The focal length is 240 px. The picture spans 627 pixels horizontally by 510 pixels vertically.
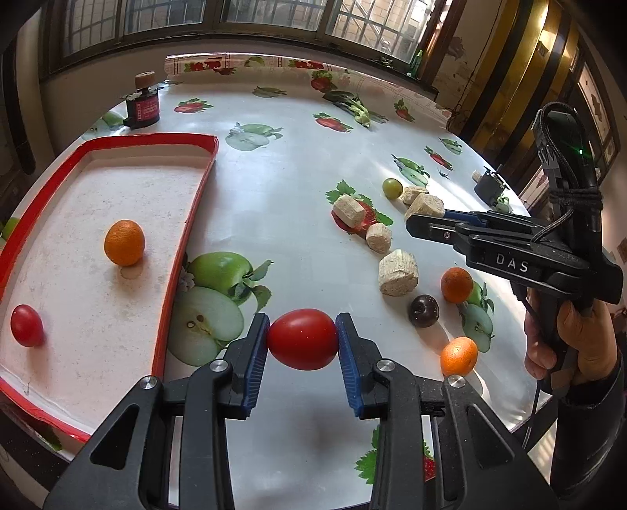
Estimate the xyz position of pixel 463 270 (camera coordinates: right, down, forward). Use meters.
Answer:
(0.161, 0.013, 0.202)

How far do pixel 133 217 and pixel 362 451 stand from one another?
26.5 cm

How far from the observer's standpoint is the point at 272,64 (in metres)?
0.432

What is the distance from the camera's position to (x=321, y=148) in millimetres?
328

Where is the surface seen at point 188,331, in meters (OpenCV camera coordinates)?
(-0.076, 0.050, 0.145)

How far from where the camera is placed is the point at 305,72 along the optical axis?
0.501 meters

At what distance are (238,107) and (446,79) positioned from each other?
4.761 ft

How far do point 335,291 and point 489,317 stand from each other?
0.198 metres

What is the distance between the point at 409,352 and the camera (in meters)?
0.171

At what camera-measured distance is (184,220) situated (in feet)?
0.644

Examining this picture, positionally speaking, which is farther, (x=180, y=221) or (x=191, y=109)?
(x=191, y=109)

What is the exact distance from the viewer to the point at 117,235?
0.138 meters

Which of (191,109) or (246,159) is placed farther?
(191,109)

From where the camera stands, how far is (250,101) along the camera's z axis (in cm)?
40.6

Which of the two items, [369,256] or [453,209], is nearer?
[369,256]

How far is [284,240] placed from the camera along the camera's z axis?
210mm

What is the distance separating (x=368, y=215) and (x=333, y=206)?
0.160ft

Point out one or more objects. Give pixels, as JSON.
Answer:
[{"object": "red-rimmed tray", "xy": [193, 203]}]
